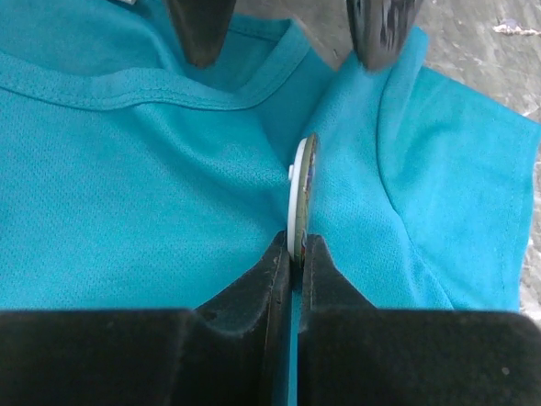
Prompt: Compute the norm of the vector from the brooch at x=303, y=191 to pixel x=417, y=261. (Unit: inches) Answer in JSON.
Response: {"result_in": 3.7}

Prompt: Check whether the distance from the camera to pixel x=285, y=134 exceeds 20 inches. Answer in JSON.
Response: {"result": false}

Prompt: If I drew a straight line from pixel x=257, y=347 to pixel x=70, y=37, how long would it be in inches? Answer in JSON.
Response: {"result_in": 7.1}

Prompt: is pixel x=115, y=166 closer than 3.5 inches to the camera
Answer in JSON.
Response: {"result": false}

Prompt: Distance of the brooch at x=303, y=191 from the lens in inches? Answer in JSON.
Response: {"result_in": 5.3}

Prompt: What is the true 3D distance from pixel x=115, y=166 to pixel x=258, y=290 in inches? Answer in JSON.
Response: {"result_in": 4.4}

